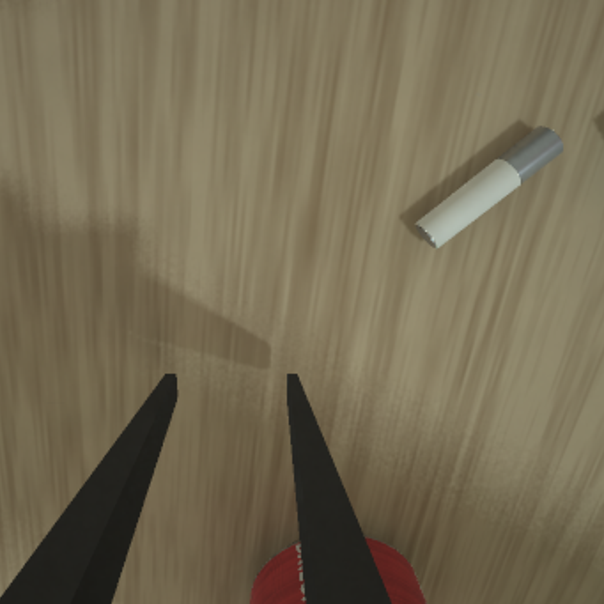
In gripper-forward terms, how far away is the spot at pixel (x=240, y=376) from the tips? approximately 13 millimeters
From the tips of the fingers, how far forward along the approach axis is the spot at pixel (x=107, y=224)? approximately 12 millimeters
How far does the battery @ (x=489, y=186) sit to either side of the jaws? right 77 millimeters
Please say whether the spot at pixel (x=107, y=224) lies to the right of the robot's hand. no
